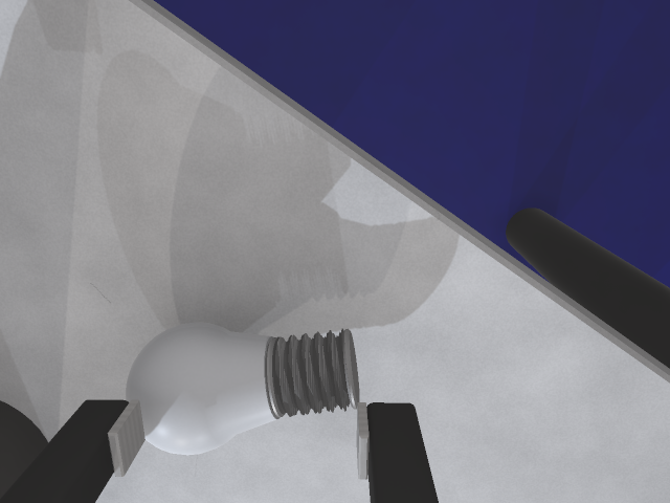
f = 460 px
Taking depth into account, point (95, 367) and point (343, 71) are 757 mm apart.
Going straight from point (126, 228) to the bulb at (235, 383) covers 66 mm.
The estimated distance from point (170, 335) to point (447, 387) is 101 mm.
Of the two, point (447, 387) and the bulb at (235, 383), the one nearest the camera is the bulb at (235, 383).
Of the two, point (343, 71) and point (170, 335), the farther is point (343, 71).
